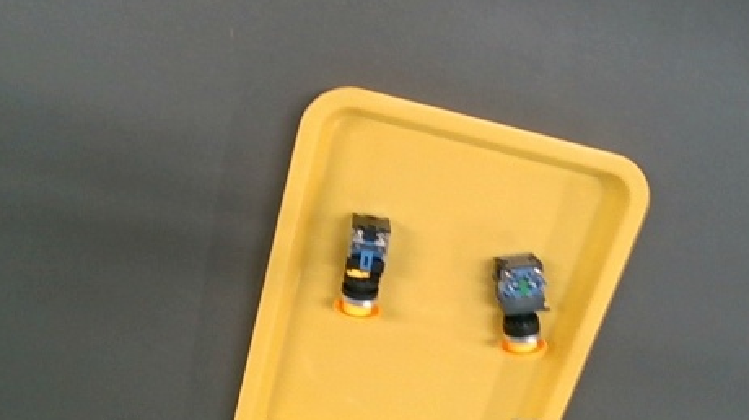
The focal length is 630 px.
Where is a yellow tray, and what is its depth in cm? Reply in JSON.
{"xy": [394, 402], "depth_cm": 55.1}
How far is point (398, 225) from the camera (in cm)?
50.0
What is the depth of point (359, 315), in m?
0.490
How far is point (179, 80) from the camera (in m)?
0.468
